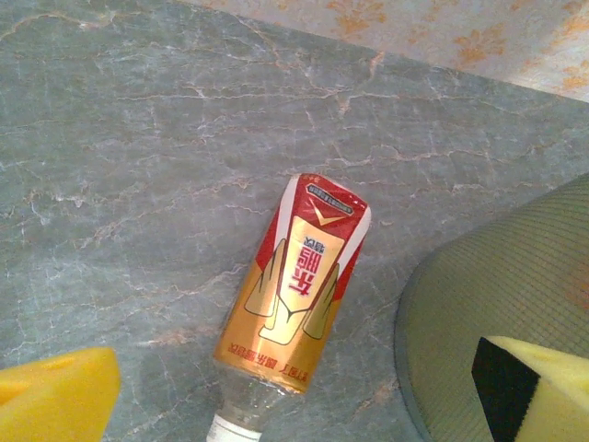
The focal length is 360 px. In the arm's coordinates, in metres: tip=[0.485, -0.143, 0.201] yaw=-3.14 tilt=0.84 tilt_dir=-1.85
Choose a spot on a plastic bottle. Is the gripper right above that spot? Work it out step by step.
Plastic bottle: at (271, 344)
Going straight down, the gripper lands at: (231, 354)
Error right in the picture ≈ 0.021 m
Error up in the picture ≈ 0.005 m
Picture right, in the arm's axes = (cos(yaw), sin(yaw)) = (cos(-3.14), sin(-3.14)) = (-1.000, -0.002)
Picture up, in the arm's axes = (-sin(yaw), cos(yaw)) = (0.002, -1.000)
Move = error right · picture right + error up · picture up = 0.021 · (-1.000, -0.002) + 0.005 · (0.002, -1.000) = (-0.021, -0.005) m
Goal = tip + move = (0.485, -0.143) + (-0.021, -0.005) = (0.464, -0.148) m
Length of the move = √((-0.021)² + (-0.005)²) = 0.022 m
Lined up (within 0.02 m)? 0.022 ≥ 0.02, so no
